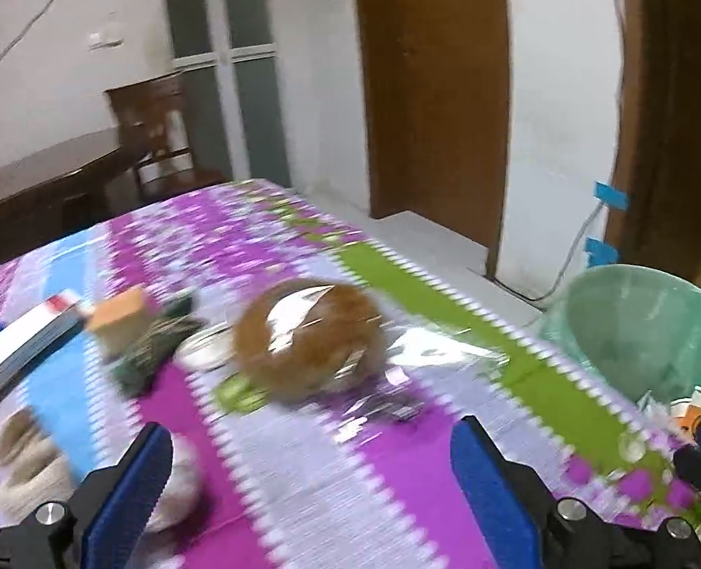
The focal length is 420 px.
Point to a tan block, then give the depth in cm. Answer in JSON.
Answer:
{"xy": [119, 307], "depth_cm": 28.1}

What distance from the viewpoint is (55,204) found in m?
0.947

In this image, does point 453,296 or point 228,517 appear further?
point 453,296

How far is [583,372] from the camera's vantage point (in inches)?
9.48

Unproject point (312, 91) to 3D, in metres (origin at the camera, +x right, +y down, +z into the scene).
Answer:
(-0.216, -1.219, 2.420)

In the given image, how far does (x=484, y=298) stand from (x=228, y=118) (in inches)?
69.64

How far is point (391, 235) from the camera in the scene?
2.136 metres

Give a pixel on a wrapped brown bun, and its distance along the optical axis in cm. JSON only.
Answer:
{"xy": [309, 341], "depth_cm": 23.4}

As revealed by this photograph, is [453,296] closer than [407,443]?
No

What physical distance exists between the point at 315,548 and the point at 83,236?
0.555m

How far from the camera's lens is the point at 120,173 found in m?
1.127

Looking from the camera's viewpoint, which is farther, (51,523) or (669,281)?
(669,281)

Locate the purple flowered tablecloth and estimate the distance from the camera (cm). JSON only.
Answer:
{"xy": [282, 552], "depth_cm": 15.7}

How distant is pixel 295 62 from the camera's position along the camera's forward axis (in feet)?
7.507

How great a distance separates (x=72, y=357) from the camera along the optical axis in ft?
0.927

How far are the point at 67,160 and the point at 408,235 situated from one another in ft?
5.284

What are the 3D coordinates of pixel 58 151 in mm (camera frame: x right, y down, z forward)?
(-1217, -605, 1395)

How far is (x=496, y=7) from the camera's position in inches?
52.96

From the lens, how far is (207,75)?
209.8 cm

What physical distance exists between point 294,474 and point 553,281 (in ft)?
4.857

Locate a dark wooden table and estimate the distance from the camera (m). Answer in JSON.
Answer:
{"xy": [17, 198], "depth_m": 0.862}

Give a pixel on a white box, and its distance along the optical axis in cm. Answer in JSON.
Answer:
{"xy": [24, 348], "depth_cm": 26.5}
